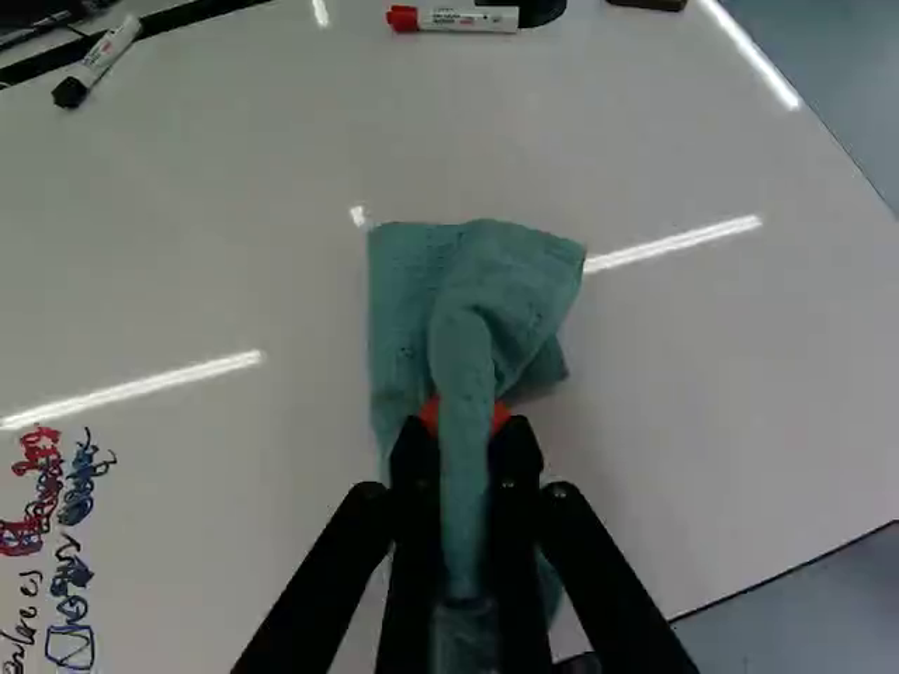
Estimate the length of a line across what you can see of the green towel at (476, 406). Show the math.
Actual size ≈ 15.8 cm
Edge pixels: (476, 221), (476, 597)
Apparent size = 597 − 221 = 376 px
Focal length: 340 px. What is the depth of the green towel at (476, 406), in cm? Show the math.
Depth = focal length × actual size ÷ apparent size = 340 × 15.8 ÷ 376 = 14.3 cm
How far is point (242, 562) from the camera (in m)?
0.190
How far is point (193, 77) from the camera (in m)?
0.303
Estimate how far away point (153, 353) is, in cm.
22.8
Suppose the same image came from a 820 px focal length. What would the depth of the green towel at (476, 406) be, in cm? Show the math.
Depth = focal length × actual size ÷ apparent size = 820 × 15.8 ÷ 376 = 34.5 cm
